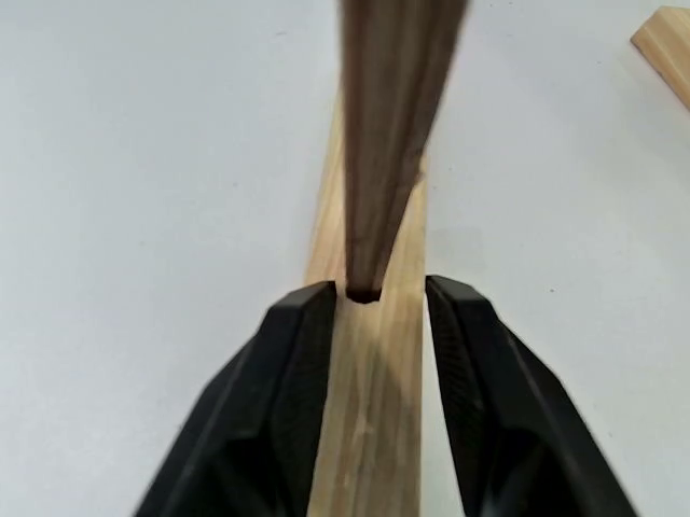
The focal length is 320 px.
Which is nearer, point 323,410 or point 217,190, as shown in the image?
point 323,410

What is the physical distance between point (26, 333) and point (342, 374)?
0.10 metres

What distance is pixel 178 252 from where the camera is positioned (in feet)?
0.38

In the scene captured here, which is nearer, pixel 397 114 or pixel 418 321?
pixel 397 114

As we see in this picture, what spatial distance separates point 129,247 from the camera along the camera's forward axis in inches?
4.41

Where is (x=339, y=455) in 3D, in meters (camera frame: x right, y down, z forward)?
(-0.007, 0.046, 0.084)

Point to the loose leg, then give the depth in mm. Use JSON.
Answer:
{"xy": [370, 430], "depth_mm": 85}

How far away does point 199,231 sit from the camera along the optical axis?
119 millimetres

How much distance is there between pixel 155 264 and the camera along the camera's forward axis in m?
0.11

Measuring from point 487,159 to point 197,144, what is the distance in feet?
0.44

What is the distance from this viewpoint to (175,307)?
108 mm

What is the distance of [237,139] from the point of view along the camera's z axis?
0.451ft

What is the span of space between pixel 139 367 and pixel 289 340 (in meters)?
0.07

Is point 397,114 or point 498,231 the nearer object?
point 397,114

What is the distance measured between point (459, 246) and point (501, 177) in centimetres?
5.0

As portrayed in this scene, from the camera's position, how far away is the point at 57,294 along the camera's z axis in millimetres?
102

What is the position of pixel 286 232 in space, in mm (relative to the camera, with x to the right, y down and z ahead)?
(-31, -17, 127)

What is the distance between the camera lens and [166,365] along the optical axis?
0.10m
